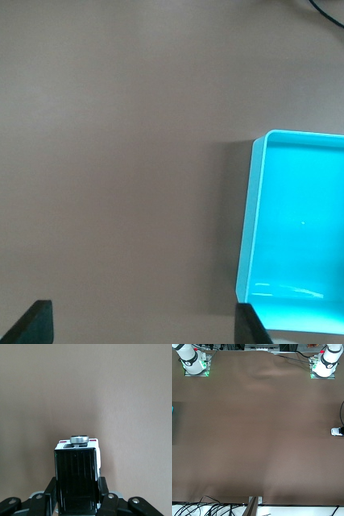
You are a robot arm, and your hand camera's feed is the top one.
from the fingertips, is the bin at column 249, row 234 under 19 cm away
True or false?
false
